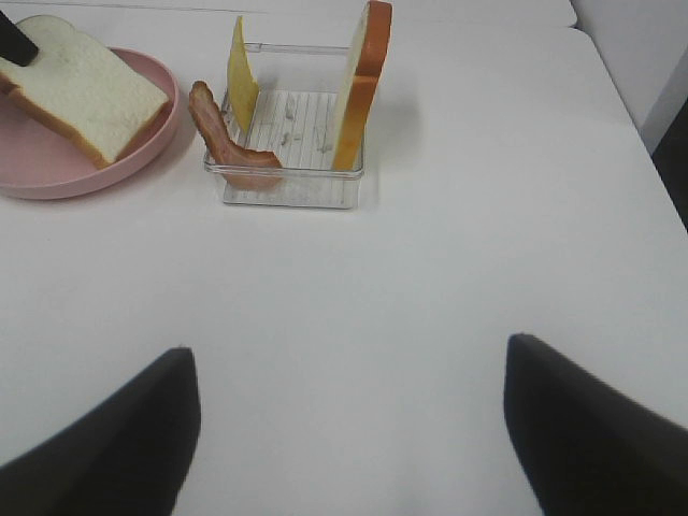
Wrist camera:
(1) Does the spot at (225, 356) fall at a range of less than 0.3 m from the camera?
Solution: no
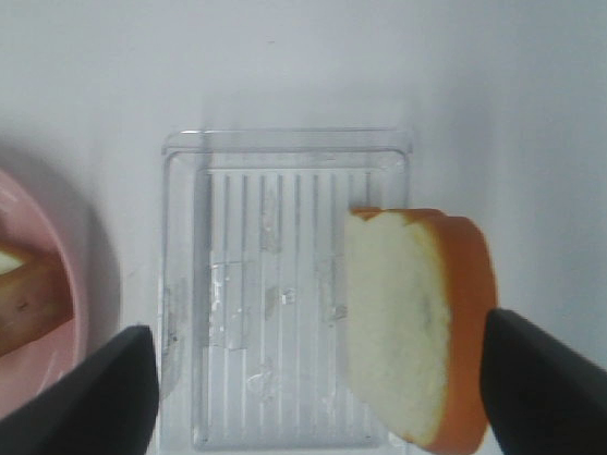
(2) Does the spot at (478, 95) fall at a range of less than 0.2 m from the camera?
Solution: no
